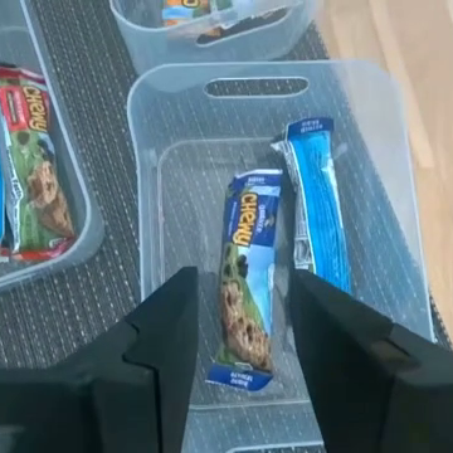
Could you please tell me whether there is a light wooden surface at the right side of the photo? Yes, there is a light wooden surface on the right.
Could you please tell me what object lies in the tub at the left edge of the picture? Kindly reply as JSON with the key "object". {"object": "Chewy granola bar"}
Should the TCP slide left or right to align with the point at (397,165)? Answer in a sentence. I'd say right.
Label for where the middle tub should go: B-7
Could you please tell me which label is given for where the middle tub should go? Label B-7
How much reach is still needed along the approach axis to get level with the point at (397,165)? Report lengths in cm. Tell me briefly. The point at (397,165): 18.5 centimetres.
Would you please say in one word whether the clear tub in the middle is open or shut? Open
